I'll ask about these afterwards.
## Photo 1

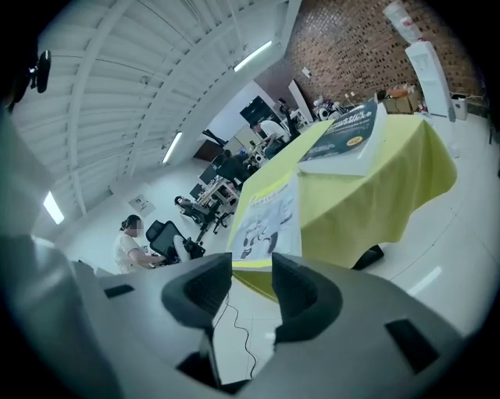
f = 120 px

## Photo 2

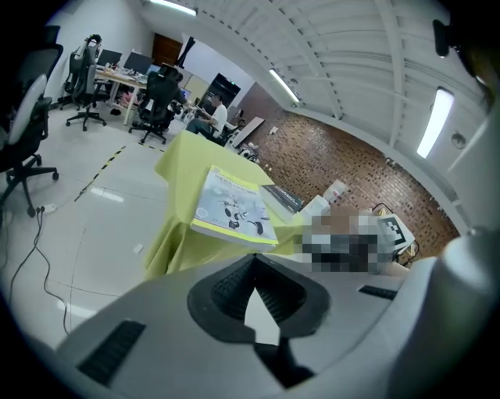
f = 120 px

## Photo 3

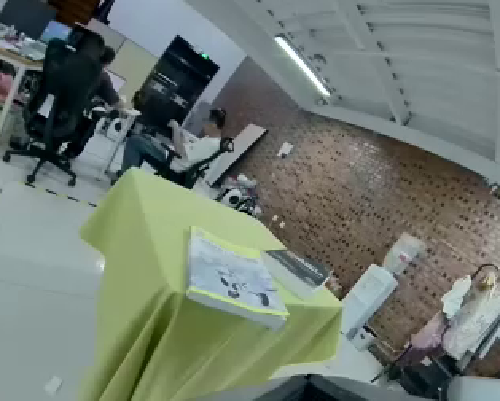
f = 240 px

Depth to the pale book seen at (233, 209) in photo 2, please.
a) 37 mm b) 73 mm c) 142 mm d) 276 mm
d
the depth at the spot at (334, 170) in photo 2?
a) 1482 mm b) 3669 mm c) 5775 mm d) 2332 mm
d
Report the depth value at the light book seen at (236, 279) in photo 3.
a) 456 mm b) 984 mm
a
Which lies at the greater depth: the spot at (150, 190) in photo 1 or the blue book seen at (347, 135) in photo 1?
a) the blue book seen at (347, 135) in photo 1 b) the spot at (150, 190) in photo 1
b
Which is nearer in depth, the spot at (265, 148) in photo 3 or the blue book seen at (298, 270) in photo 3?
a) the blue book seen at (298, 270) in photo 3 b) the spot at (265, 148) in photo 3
a
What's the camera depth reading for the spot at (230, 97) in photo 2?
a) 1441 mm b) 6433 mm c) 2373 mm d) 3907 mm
b
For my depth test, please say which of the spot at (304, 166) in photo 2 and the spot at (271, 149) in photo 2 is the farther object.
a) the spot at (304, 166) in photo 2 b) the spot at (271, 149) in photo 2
b
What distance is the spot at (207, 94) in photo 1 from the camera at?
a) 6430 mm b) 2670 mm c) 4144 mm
b
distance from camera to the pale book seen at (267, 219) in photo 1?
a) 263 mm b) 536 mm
a
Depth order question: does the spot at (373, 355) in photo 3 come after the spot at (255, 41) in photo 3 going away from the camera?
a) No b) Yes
a
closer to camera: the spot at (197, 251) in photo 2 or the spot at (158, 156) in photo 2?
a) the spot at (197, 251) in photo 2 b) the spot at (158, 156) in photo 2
a
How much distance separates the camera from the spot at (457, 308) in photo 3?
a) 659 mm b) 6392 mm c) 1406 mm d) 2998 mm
c
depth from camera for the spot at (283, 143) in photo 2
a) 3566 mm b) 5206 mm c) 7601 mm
a
